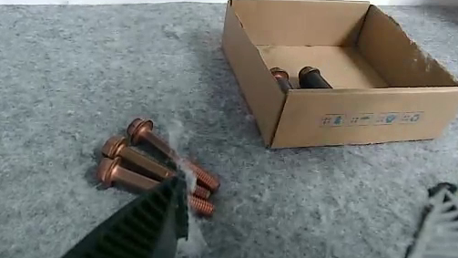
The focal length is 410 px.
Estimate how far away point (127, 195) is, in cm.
25.4
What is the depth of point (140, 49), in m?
0.393
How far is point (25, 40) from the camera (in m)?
0.378
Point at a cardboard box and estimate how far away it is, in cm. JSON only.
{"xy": [393, 94], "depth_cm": 29.1}
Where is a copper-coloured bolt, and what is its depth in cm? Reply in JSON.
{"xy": [138, 130], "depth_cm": 28.4}
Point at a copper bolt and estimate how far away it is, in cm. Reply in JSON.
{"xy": [117, 147], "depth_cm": 26.6}
